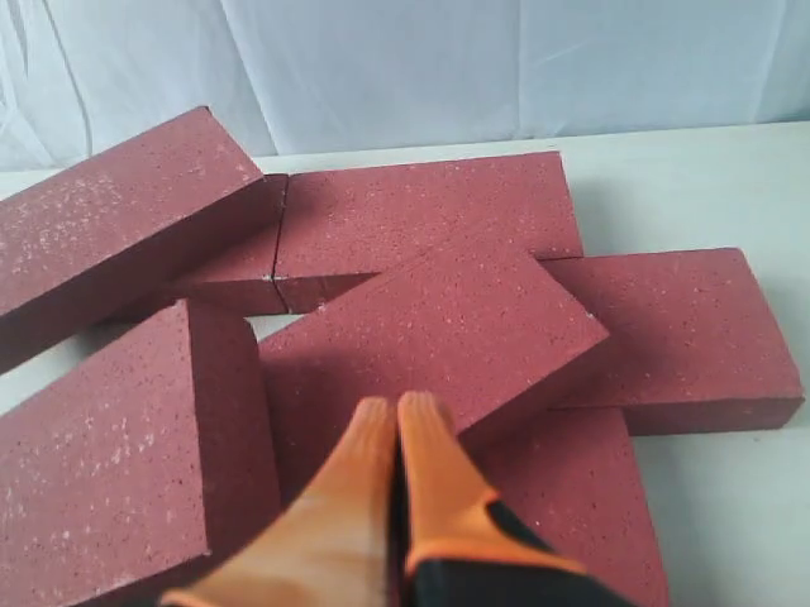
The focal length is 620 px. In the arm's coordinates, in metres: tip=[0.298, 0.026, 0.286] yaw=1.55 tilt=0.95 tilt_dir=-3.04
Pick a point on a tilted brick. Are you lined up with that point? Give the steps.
Tilted brick: at (442, 328)
Going straight down, the gripper lands at: (467, 604)
Offset right in the picture ≈ -0.006 m
Offset up in the picture ≈ 0.146 m
Picture right, in the arm's axes = (cos(yaw), sin(yaw)) = (cos(1.55), sin(1.55)) = (0.021, 1.000)
Picture up, in the arm's axes = (-sin(yaw), cos(yaw)) = (-1.000, 0.021)
Move = offset right × picture right + offset up × picture up = -0.006 × (0.021, 1.000) + 0.146 × (-1.000, 0.021) = (-0.146, -0.003) m
New position = tip + move = (0.298, 0.026) + (-0.146, -0.003) = (0.152, 0.023) m
Length of the move = √((-0.146)² + (-0.003)²) = 0.146 m
Lined up (within 0.02 m)? 0.146 ≥ 0.02, so no
